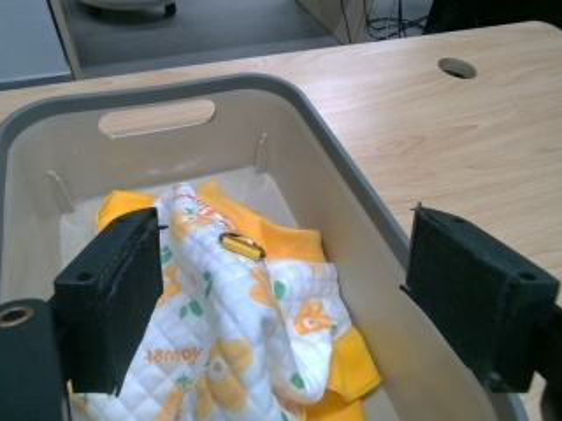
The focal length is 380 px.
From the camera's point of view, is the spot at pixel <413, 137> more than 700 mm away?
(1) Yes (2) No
2
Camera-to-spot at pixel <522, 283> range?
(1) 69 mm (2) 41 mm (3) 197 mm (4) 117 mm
1
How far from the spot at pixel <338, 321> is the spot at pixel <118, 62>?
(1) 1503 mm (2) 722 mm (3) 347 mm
1
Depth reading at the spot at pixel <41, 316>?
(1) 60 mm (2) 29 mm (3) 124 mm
1
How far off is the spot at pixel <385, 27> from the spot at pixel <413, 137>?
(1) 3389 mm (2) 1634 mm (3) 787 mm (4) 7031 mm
2
